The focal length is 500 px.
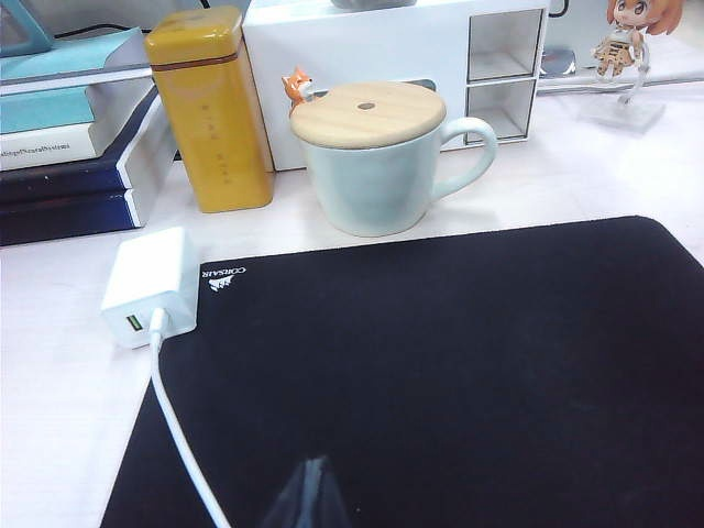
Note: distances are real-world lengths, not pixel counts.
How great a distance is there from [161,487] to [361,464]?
88mm

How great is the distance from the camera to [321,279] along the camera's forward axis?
0.33 m

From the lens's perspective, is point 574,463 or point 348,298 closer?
point 574,463

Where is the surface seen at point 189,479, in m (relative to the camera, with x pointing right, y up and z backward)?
(-0.074, -0.095, -0.221)

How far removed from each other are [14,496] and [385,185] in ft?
0.84

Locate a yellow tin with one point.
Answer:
[211,108]

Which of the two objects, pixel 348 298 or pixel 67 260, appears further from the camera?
pixel 67 260

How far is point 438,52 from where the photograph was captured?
0.39 metres

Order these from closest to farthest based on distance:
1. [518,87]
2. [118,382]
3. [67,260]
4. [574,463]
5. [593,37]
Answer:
[574,463] → [118,382] → [67,260] → [518,87] → [593,37]

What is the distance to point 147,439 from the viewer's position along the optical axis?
0.24 m

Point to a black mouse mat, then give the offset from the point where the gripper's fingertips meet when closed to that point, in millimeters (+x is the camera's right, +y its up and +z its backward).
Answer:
(440, 375), offset (51, -20, -159)

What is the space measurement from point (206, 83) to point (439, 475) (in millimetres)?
281

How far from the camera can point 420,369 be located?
0.26 m

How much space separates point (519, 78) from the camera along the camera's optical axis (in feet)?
1.33

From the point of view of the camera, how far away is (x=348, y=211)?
0.34 meters

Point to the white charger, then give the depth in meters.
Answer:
(150, 284), 0.288 meters

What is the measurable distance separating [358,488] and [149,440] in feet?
0.34

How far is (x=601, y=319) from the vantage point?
276 millimetres

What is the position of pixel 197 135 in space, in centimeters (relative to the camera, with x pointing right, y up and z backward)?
(-11.5, 9.1, -35.9)

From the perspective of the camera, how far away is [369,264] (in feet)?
1.09

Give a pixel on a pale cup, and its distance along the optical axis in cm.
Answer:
(380, 160), 31.1 cm
